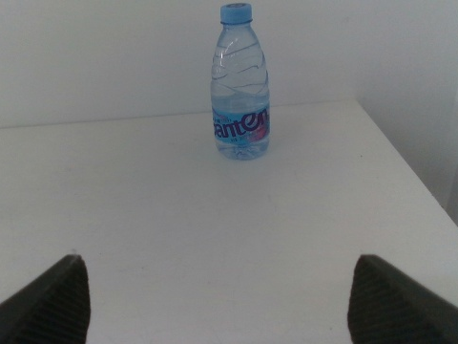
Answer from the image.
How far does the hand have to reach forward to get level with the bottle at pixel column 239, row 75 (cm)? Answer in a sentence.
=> Projected onto the approach axis, the distance from the fingertips to the bottle at pixel column 239, row 75 comes to 35.3 cm.
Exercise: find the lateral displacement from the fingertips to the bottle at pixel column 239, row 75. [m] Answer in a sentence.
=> The off-center distance of the bottle at pixel column 239, row 75 from the gripper centerline is 0.037 m to the right.
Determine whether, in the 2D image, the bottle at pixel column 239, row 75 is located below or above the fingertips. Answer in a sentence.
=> In the 2D image, the bottle at pixel column 239, row 75 is above the fingertips.
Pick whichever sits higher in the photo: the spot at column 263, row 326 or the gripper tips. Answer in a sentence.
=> In the photo, the gripper tips appear higher than the spot at column 263, row 326.
